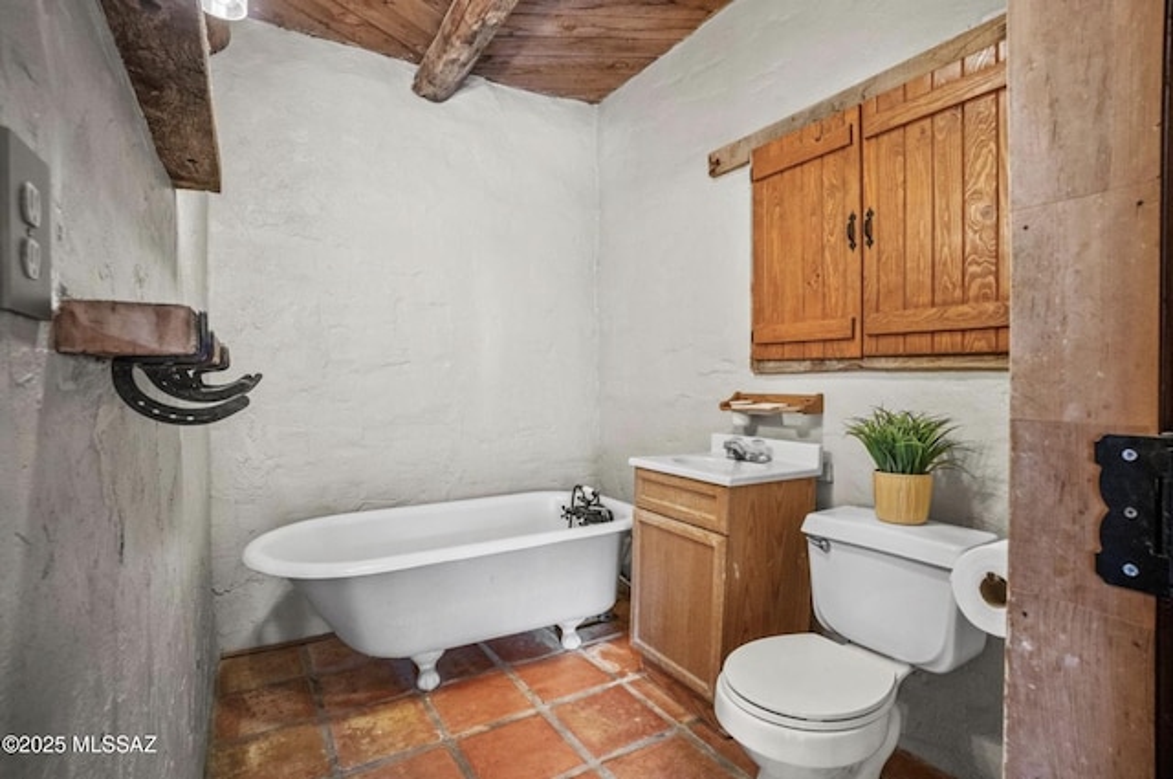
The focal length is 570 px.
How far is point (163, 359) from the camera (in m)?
0.646
